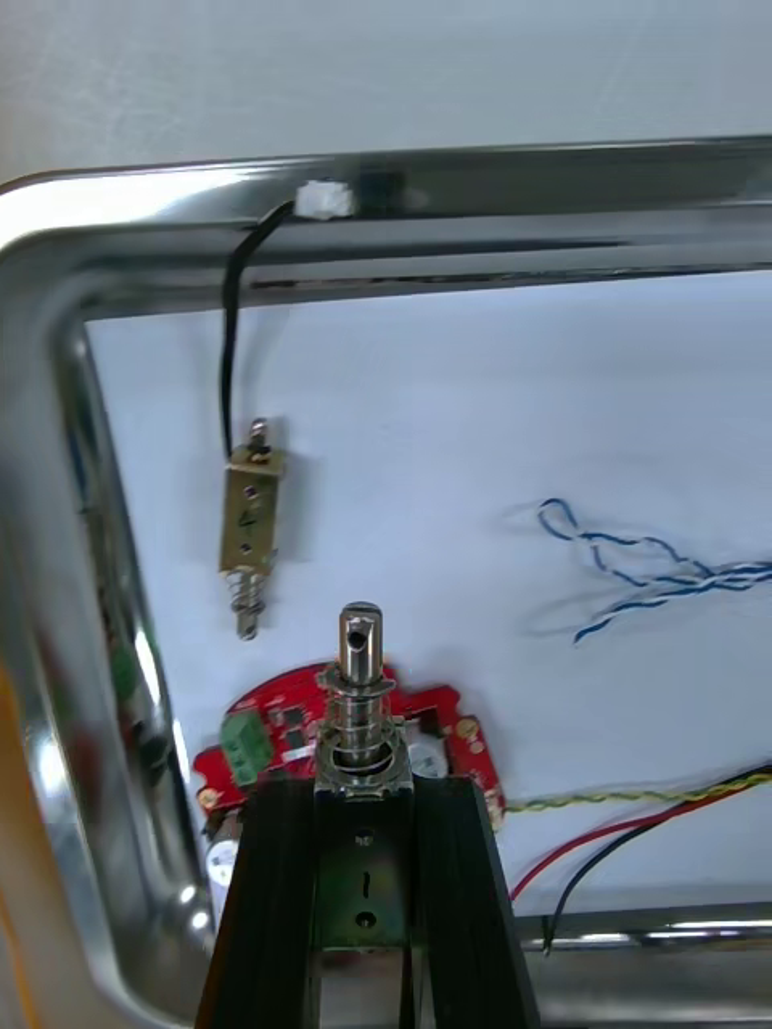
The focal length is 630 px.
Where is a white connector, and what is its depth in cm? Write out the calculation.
Location: (327, 200)
Edge pixels: (295, 199), (355, 203)
Apparent size = √((355 - 295)² + (203 - 199)²) = 60 px
Real size ≈ 1.1 cm
Depth = focal length × real size / apparent size = 630 × 1.1 / 60 = 11.6 cm
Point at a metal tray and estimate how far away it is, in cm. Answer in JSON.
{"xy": [483, 172], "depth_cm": 11.7}
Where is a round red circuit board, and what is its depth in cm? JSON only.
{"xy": [266, 742], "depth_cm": 18.7}
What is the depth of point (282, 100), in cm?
14.0
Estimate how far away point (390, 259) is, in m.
0.141
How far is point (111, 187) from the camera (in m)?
0.118
